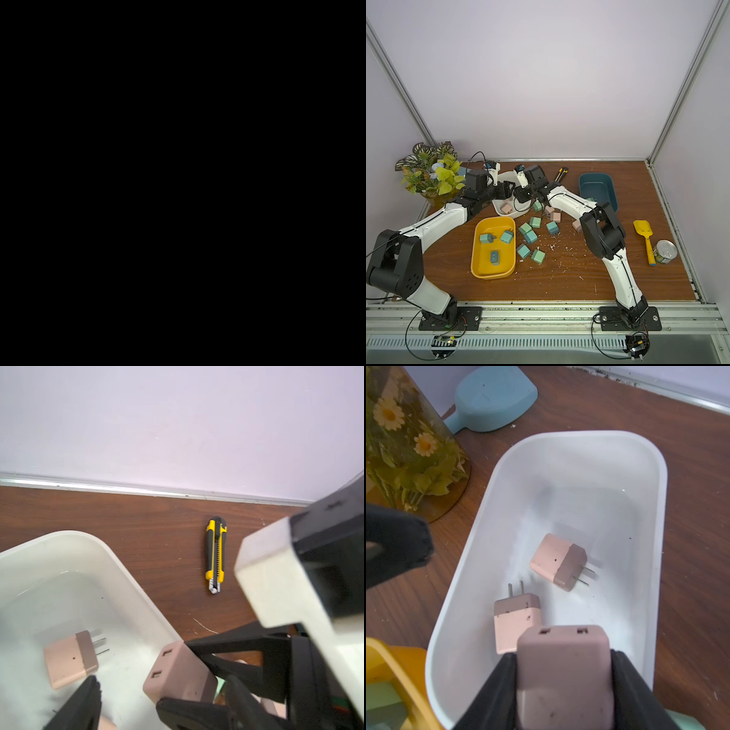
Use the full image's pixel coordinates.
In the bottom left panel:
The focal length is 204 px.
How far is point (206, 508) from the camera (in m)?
0.45
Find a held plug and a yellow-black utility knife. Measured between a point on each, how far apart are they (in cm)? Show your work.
Held plug: at (178, 676), depth ≈ 14.1 cm
Yellow-black utility knife: at (215, 555), depth ≈ 36.7 cm
Difference in the image plane ≈ 12.4 cm
Depth difference = 36.7 - 14.1 = 22.6 cm
Straight-line distance = √(difference in the image plane² + depth difference²) = √(12.4² + 22.6²) = 25.8 cm
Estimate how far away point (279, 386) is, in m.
0.33
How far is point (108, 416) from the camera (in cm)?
30.1
